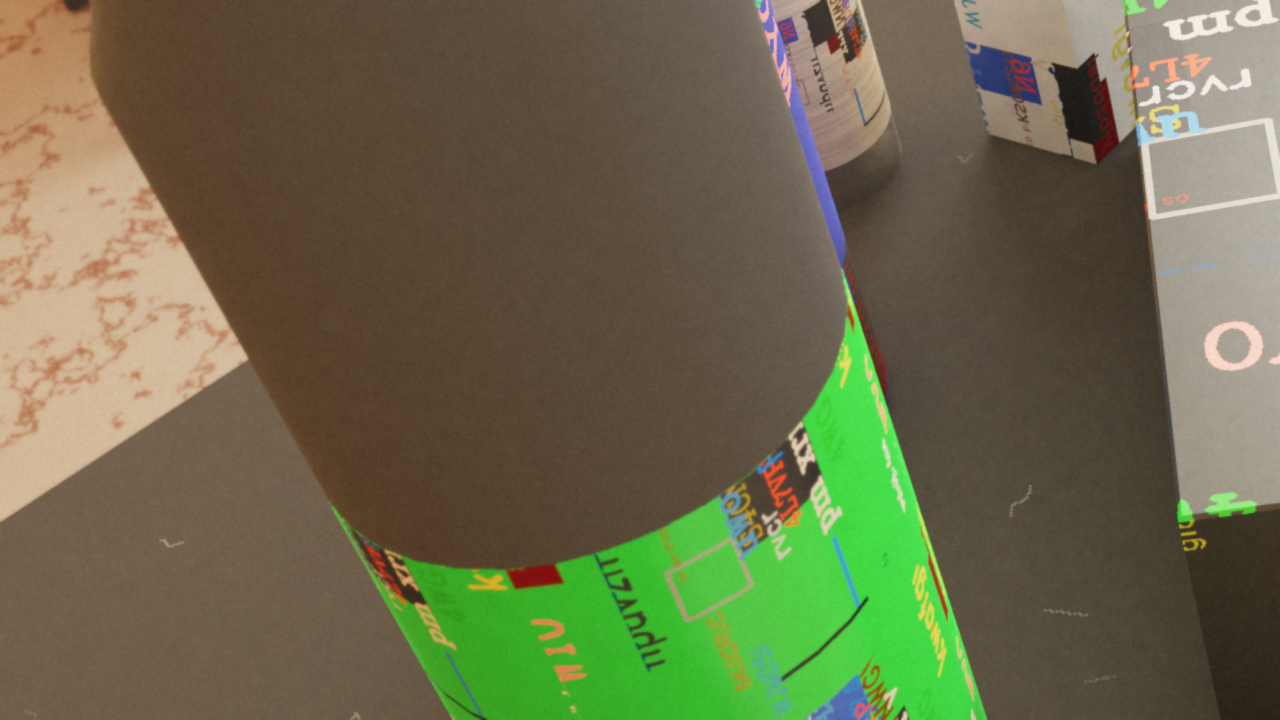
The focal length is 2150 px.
Please tell me the depth of the surface at column 948, row 282 as seen from the camera. Use cm. No need to be exact. Digits only.
Answer: 57
Please tell me the depth of the surface at column 669, row 183 as seen from the camera. Use cm. No need to be exact. Digits only.
Answer: 28
Please tell me the depth of the surface at column 1021, row 22 as seen from the camera. Use cm. No need to be exact. Digits only.
Answer: 57
Please tell me the depth of the surface at column 83, row 360 as seen from the camera. Use cm. No need to be exact. Digits only.
Answer: 193
Please tell me the depth of the surface at column 859, row 385 as seen from the camera. Use cm. No need to be exact. Digits only.
Answer: 33
Please tell me the depth of the surface at column 905, row 293 as seen from the camera. Use cm. No need to be exact. Digits only.
Answer: 57
Can you tell how far the surface at column 1149, row 229 is from the camera? Use cm. No need to be exact. Digits only.
Answer: 44
Please compute the straight-line distance between the surface at column 905, row 293 and the surface at column 83, row 360. Use cm. No need to be exact. Digits only.
Answer: 148
